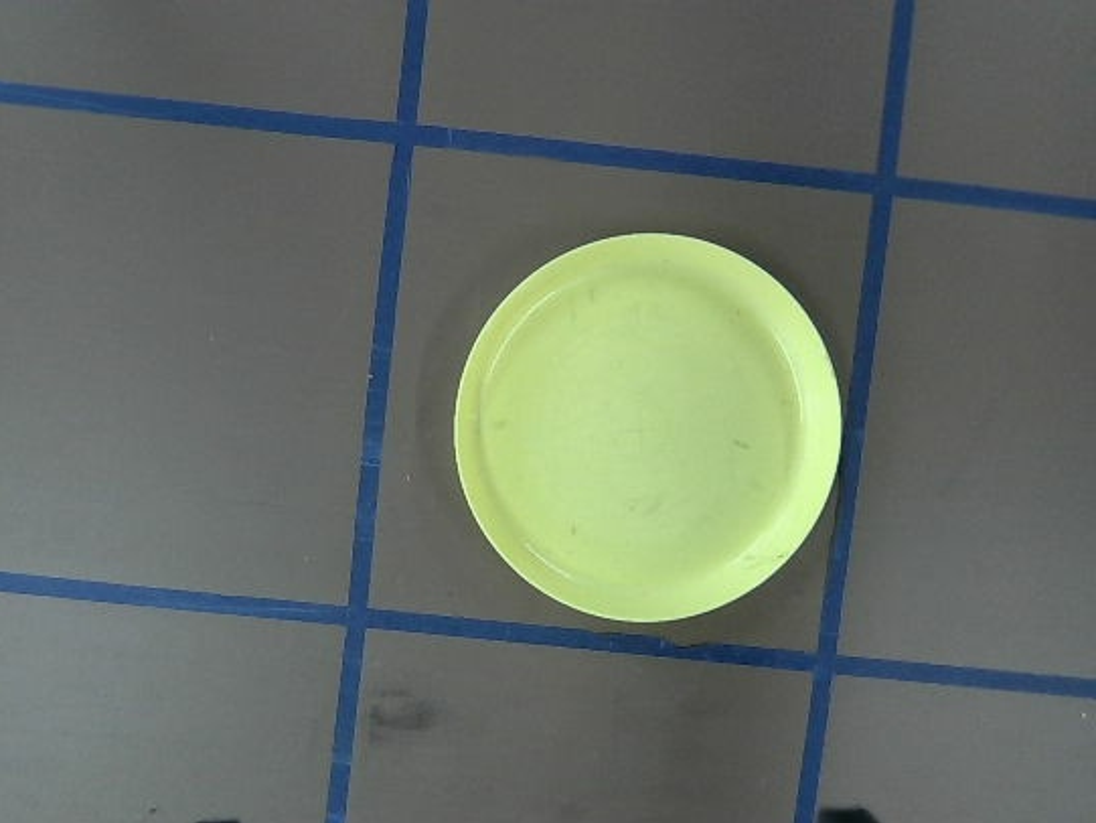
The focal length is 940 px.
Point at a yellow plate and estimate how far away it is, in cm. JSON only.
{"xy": [647, 430], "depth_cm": 46.2}
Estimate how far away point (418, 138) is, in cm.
45.3
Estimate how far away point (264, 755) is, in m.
0.475
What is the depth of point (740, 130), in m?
0.455
